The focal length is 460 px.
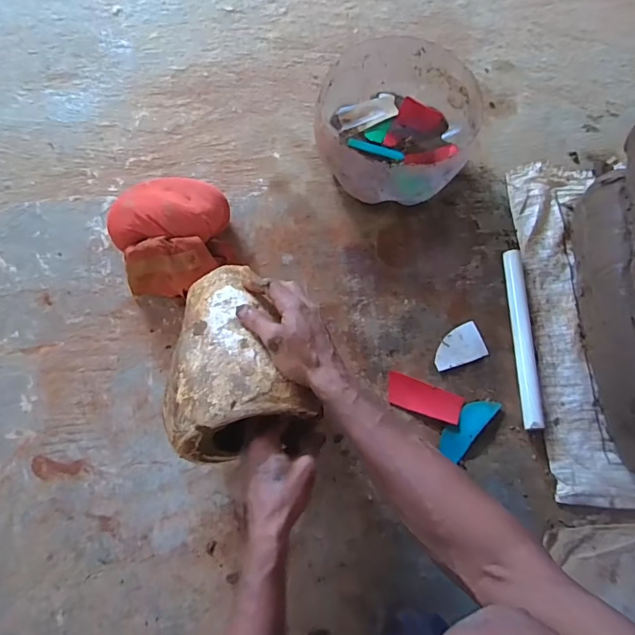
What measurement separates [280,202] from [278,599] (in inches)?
21.94

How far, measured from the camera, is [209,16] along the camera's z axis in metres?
0.868

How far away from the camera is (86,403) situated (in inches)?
25.79

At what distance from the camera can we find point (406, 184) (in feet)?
2.124

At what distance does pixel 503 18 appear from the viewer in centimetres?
88.5

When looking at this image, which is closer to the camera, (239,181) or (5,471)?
(5,471)

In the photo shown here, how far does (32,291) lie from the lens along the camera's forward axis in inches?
27.73

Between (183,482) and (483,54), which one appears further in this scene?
(483,54)

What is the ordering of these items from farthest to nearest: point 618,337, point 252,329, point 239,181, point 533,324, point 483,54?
point 483,54 > point 239,181 > point 533,324 > point 618,337 > point 252,329

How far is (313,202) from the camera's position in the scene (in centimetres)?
75.3

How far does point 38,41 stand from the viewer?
0.846 m

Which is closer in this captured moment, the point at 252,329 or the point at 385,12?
the point at 252,329

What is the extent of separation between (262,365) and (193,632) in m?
0.355

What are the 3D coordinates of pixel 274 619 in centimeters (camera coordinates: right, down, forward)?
(-3.8, 27.0, 41.0)

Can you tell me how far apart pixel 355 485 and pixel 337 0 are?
879 mm

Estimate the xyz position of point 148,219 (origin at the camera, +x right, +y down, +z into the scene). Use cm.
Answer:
(-23.4, -13.5, 63.4)

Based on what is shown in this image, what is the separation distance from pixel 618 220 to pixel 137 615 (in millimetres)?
804

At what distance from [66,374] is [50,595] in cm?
28.4

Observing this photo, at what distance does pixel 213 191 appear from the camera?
2.264 ft

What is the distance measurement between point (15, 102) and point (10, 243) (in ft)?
0.906

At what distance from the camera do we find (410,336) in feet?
2.243

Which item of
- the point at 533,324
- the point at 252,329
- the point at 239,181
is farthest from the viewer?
the point at 239,181

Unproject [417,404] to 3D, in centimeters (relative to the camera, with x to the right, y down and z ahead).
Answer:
(14.2, 12.3, 65.1)
